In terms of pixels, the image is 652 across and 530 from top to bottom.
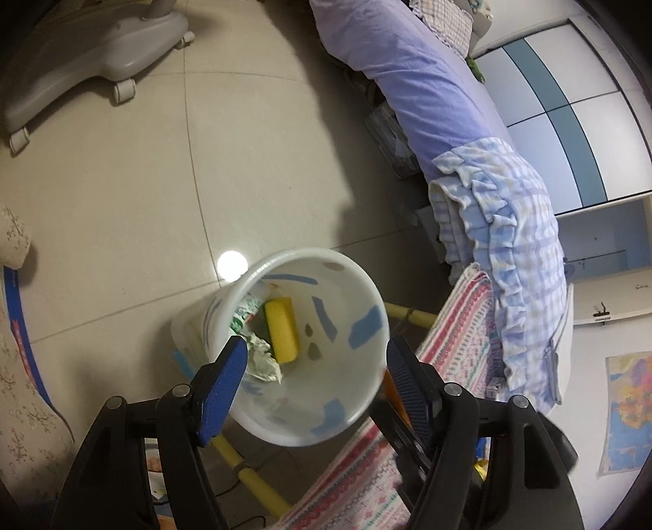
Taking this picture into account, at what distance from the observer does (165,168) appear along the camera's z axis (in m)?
0.458

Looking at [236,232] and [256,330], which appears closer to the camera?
[256,330]

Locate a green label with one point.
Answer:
[245,312]

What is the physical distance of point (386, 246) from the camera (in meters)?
0.796

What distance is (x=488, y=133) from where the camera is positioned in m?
0.452

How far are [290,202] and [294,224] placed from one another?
0.058m

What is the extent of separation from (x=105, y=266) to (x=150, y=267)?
9.8 cm

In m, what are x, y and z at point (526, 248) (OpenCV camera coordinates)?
(0.385, -0.050, 0.382)

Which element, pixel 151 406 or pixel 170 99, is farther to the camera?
pixel 170 99

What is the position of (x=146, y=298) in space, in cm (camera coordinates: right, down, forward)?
(-33.1, 4.5, 41.6)

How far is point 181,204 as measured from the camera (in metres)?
0.475

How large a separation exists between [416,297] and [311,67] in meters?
0.915

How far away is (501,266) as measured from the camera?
1.377 feet

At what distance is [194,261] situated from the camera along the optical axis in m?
0.480

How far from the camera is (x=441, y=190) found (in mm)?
481

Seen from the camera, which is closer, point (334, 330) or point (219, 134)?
point (334, 330)

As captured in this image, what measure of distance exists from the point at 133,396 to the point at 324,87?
3.400 ft

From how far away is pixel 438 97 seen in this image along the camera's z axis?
1.489 feet
